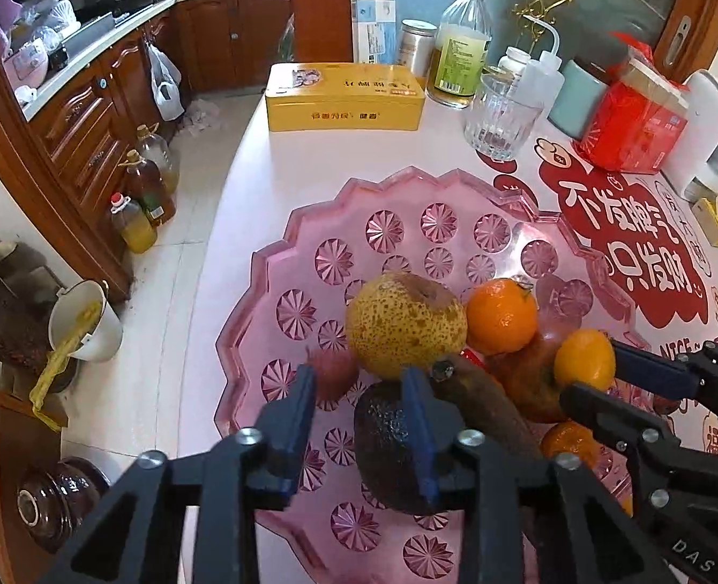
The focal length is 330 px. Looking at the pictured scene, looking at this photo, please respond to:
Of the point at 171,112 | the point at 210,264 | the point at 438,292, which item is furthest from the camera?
the point at 171,112

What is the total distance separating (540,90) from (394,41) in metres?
0.222

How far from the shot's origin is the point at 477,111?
32.9 centimetres

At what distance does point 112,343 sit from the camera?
85.6 centimetres

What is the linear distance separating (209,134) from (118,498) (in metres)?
1.795

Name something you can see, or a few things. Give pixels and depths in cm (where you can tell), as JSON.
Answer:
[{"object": "pink plastic fruit tray", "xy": [463, 229], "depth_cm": 23.6}, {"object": "yellow tin", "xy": [343, 97], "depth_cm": 31.8}, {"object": "small red fruit", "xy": [332, 376], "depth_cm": 18.6}, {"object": "speckled pear", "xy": [404, 331], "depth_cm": 16.5}, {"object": "glass", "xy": [501, 116]}, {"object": "red package", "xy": [635, 122]}]

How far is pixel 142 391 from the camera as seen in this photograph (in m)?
0.845

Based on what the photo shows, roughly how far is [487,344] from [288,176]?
240mm

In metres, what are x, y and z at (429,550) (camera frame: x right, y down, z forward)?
(0.037, 0.134, 0.130)

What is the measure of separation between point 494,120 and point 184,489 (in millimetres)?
408

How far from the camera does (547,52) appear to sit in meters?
0.316

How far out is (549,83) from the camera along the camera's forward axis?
1.127 ft

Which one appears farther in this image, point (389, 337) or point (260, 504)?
point (389, 337)

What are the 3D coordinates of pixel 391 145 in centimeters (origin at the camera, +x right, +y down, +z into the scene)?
(3.7, -16.5, 34.5)

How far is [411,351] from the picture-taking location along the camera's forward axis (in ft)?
0.541

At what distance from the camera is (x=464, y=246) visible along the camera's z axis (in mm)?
239

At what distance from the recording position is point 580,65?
34.1 centimetres

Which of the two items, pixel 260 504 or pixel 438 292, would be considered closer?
pixel 260 504
